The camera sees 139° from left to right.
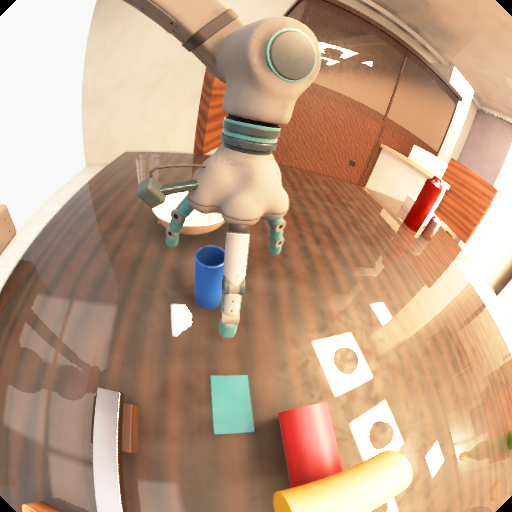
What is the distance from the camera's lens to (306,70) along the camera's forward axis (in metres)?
0.13

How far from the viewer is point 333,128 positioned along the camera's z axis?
1586mm

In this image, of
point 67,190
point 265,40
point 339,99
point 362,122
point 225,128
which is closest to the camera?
point 265,40

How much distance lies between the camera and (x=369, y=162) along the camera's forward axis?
1.84 m

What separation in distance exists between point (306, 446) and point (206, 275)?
232 mm

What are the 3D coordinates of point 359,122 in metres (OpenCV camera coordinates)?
(0.970, -1.252, 1.541)

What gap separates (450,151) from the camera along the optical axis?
6.489 ft

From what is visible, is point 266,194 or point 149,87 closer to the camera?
point 266,194

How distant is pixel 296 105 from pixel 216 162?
1.74 meters

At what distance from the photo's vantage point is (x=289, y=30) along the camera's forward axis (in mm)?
97

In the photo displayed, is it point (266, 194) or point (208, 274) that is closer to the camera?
point (266, 194)

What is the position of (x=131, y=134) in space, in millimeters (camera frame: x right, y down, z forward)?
(-1686, -1645, 2184)

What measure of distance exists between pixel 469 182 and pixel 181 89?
309.4cm

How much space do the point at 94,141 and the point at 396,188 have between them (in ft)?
12.37

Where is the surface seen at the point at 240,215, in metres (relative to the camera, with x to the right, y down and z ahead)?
(-0.014, -0.038, 0.194)

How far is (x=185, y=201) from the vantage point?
26.7cm

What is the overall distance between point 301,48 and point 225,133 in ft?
0.36

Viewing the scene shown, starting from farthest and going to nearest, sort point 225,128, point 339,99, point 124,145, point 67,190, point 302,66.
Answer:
point 124,145 > point 67,190 > point 339,99 > point 225,128 > point 302,66

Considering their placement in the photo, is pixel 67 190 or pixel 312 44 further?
pixel 67 190

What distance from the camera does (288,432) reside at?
6.65 inches

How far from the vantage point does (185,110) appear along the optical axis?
6.997 feet

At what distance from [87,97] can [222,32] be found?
129.77 inches

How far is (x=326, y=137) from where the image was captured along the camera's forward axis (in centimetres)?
164.7
